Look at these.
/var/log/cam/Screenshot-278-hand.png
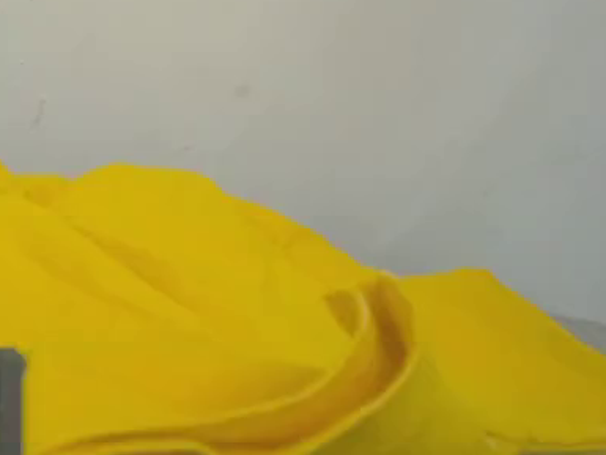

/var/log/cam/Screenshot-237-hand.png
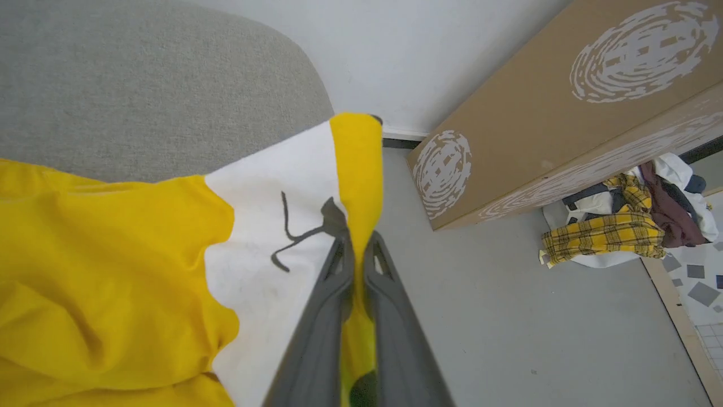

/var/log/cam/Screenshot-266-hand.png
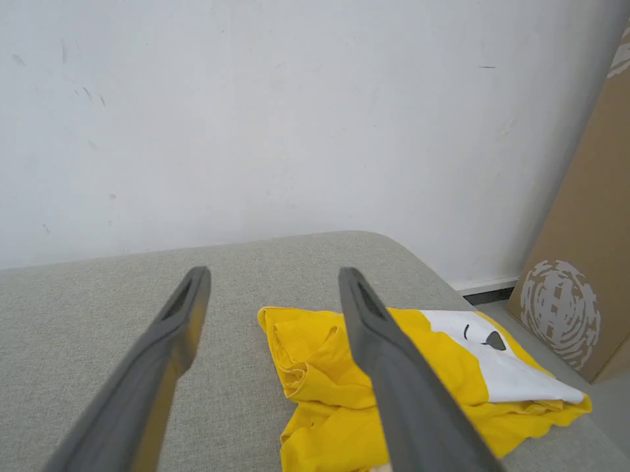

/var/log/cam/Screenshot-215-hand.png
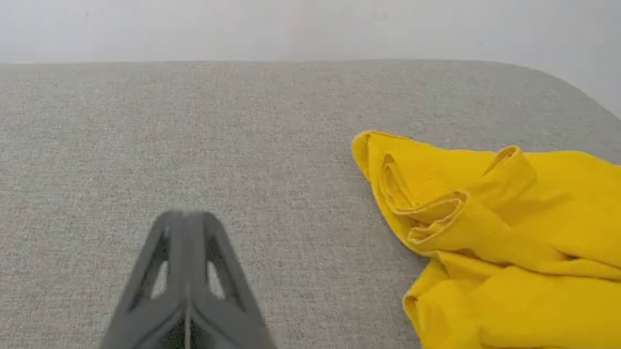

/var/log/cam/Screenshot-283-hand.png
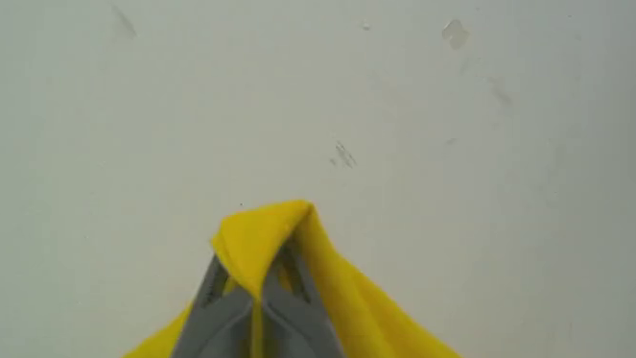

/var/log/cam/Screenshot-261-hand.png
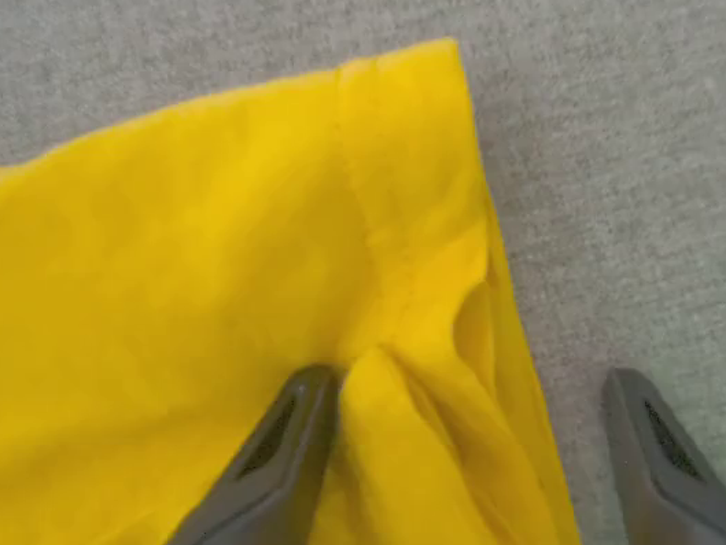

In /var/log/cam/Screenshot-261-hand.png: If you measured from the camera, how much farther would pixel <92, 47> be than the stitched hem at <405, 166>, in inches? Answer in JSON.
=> {"result_in": 1.2}
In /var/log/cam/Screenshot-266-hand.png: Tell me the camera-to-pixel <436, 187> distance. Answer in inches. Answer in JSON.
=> {"result_in": 27.6}
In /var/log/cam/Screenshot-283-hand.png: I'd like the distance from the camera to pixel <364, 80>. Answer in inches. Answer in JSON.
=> {"result_in": 10.1}
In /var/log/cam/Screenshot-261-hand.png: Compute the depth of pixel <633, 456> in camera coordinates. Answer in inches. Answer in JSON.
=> {"result_in": 3.2}
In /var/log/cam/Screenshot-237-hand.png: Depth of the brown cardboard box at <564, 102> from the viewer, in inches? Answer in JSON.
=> {"result_in": 18.8}
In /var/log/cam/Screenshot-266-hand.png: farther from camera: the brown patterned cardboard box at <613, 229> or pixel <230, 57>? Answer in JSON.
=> {"result": "brown patterned cardboard box at <613, 229>"}
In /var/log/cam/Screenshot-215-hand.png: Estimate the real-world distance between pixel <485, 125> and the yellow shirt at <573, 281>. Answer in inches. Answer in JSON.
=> {"result_in": 7.3}
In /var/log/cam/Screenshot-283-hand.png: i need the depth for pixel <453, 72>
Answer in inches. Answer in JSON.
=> {"result_in": 10.9}
